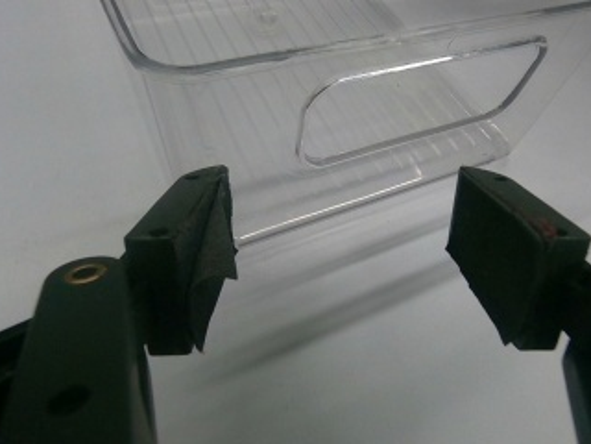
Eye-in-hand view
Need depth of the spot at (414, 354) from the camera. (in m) 0.135 m
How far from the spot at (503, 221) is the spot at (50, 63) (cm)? 20.7 cm
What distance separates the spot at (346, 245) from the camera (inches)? 6.2 in
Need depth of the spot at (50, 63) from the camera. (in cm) 19.4 cm
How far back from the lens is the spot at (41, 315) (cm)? 6.6 cm
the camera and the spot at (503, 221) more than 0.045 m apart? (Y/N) Y
